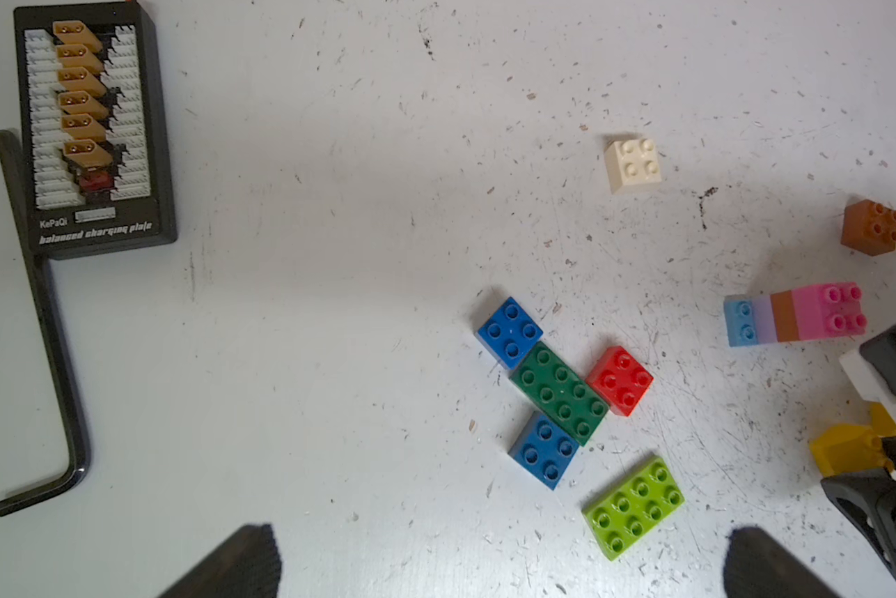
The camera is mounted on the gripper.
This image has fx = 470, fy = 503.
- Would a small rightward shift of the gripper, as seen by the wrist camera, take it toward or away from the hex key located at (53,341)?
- away from
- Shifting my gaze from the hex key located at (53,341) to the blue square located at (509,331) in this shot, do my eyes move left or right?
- right
